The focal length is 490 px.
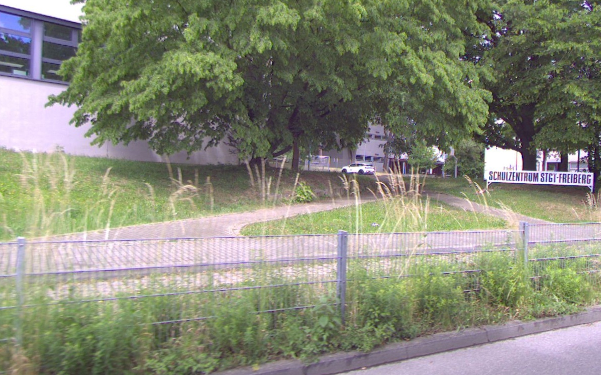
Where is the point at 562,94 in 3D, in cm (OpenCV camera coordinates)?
(1147, -390, 2138)

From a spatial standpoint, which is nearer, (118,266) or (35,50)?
(118,266)

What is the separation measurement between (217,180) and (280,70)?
3.94 m

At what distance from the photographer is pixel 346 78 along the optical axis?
16249 millimetres

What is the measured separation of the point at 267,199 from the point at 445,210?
5.63m

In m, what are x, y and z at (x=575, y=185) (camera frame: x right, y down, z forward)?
(11.69, -0.07, 20.83)

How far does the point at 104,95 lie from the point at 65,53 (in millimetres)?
5588

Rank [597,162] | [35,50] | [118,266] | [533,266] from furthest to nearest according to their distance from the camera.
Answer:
1. [35,50]
2. [597,162]
3. [118,266]
4. [533,266]

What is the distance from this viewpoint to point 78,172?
1370 centimetres

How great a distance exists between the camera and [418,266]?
16.6 feet

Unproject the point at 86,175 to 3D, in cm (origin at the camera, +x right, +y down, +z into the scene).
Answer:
(-586, -30, 1367)

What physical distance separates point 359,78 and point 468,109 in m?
4.66

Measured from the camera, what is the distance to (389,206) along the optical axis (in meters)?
15.0

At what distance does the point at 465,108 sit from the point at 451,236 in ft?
18.6

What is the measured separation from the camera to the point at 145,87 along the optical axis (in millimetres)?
12665

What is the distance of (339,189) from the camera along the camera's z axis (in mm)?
18568

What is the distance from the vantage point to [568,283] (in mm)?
5696

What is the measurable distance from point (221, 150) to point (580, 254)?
73.5 ft

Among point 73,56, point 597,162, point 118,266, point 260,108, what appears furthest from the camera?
point 597,162

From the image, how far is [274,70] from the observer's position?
14.4 m

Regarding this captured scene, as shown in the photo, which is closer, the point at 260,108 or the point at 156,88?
the point at 156,88

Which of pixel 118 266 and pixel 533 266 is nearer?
pixel 533 266

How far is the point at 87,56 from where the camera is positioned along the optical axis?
15.1 meters
